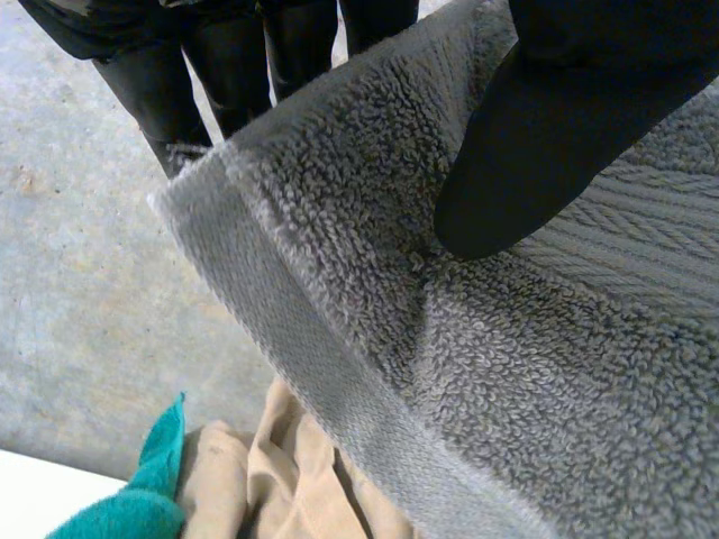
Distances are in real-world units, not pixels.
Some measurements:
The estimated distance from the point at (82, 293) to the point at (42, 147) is 0.178 meters.
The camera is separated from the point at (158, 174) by 0.545 meters.
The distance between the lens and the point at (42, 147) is 0.513 meters.
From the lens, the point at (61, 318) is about 0.544 meters away.
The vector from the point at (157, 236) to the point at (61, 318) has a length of 0.156 meters.
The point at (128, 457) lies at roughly 0.586 meters from the camera.
